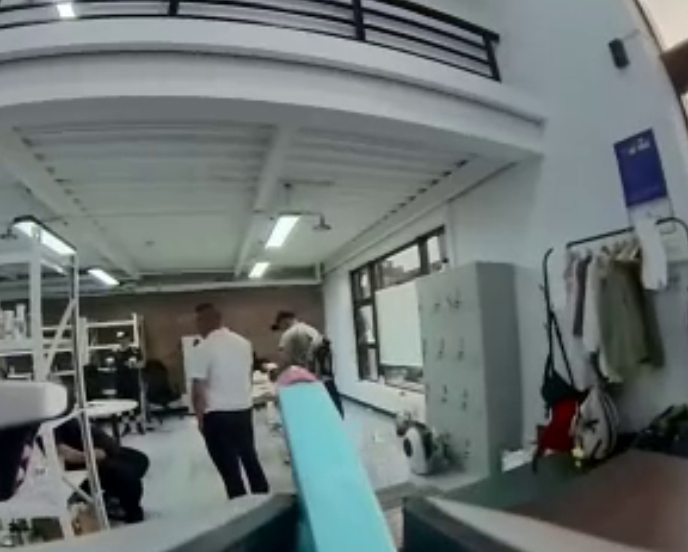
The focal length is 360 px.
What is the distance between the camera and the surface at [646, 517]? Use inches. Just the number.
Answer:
14.4
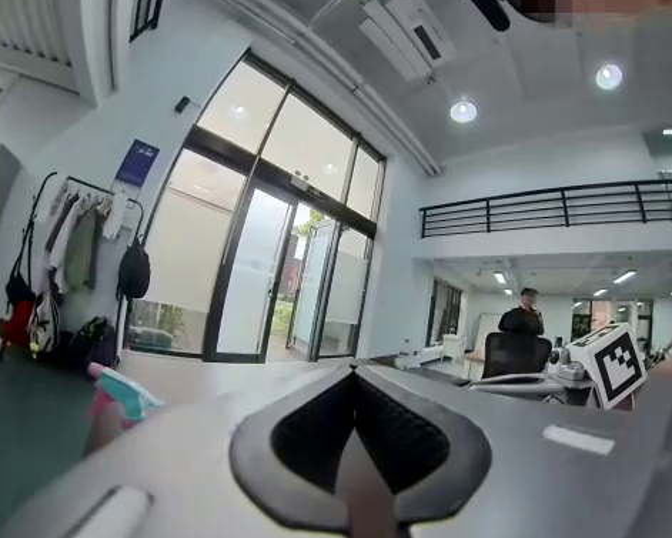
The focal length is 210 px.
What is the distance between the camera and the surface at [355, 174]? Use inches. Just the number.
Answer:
154.5
